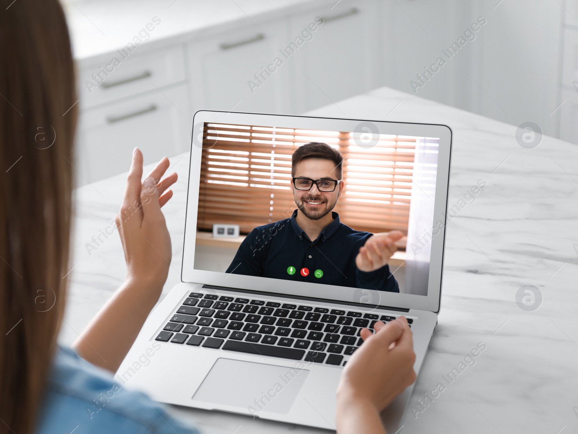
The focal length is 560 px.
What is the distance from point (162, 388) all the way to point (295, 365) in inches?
6.9

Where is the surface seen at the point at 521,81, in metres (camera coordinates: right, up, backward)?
(1.34, 0.78, -3.26)

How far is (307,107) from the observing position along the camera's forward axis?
3110mm

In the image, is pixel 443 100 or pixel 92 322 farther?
pixel 443 100

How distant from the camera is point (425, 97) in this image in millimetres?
3507

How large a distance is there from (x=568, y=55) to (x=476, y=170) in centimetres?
208

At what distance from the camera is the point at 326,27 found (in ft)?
9.77

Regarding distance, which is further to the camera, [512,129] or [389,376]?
[512,129]

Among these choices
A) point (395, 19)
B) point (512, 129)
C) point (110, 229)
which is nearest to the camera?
point (110, 229)

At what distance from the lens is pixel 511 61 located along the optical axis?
3.27 m

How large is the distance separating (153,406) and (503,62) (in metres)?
3.37

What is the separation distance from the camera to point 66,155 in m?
0.43

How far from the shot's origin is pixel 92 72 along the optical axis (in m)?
2.44

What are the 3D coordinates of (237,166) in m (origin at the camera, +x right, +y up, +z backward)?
(-0.09, 0.08, -0.95)

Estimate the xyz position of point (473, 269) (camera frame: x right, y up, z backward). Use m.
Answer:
(0.33, -0.10, -1.02)

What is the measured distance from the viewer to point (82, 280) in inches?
40.5

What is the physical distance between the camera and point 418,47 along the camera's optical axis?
10.7 ft

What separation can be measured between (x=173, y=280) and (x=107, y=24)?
7.19 ft

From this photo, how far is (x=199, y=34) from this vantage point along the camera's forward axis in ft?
8.47

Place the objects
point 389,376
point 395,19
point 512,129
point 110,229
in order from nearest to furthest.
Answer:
point 389,376
point 110,229
point 512,129
point 395,19

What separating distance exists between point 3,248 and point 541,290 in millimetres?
846

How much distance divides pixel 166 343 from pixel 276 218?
0.86 ft

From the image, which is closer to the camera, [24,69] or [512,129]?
[24,69]
